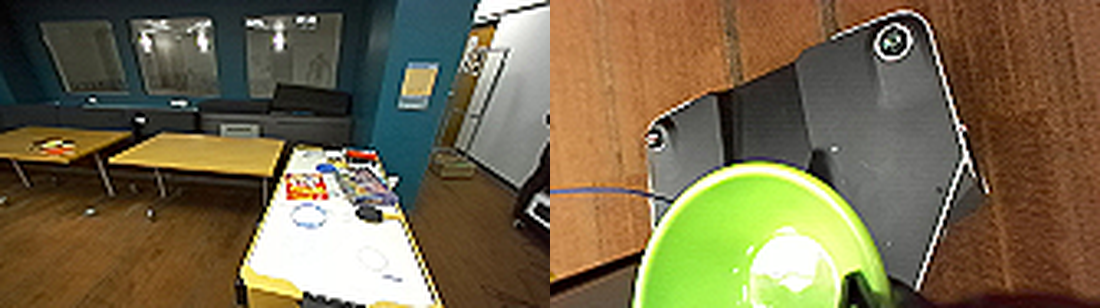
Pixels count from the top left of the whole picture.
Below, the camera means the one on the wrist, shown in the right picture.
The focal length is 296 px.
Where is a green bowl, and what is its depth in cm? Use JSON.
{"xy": [758, 247], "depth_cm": 17.1}
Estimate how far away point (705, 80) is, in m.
0.96
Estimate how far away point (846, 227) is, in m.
0.17
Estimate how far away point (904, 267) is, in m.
0.42
